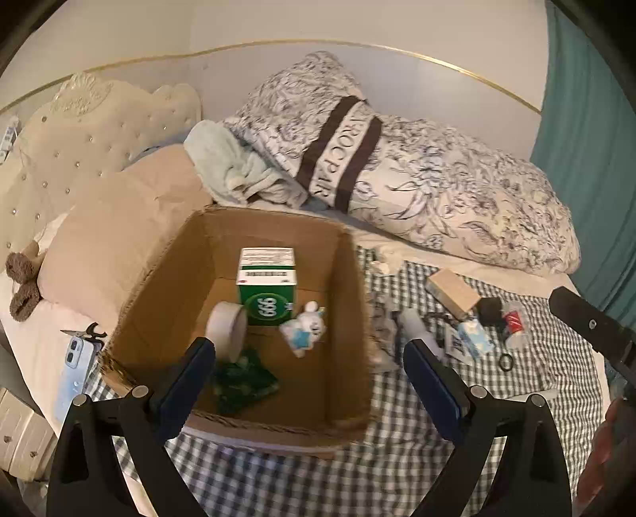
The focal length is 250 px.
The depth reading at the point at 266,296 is 0.32 meters.
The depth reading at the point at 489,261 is 0.51 meters.
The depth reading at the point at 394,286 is 0.46 meters.
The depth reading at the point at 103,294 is 0.28 meters.
